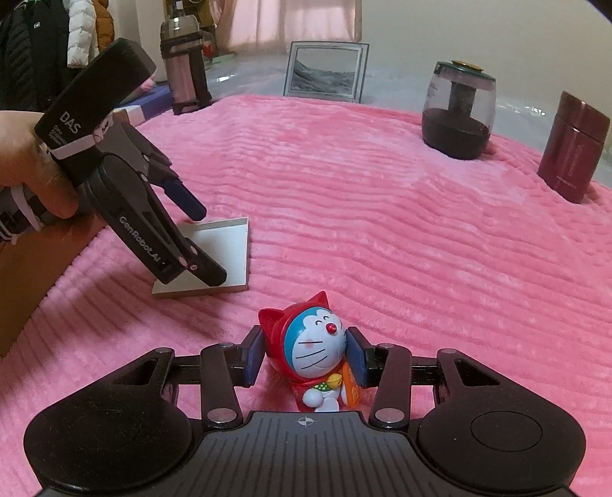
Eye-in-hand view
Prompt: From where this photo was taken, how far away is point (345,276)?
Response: 23.4 centimeters

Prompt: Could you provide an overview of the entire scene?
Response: A black two-jawed gripper in the foreground has a small figurine in a red hood between its fingers, and a person's hand holds another gripper on the left near a shallow white tray. Beneath them is a pink ribbed cover, on which a transparent container with a dark base and a dark red cylindrical bottle stand toward the back. A silver-framed item, pink fabric and hanging jackets are visible in the background.

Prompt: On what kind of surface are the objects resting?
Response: A pink ribbed fabric cover

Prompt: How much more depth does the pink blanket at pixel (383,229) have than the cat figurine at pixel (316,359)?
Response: 14.9 centimeters

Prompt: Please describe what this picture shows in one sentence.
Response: A black gripper holds a small cat-like figurine in a red hood above a pink ribbed cover, while a hand holds a second black gripper at the left.

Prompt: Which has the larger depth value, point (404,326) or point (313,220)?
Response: point (313,220)

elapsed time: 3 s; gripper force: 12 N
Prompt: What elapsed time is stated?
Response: The stated elapsed time is 3 s.

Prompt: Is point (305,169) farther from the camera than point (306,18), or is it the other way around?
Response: point (306,18)

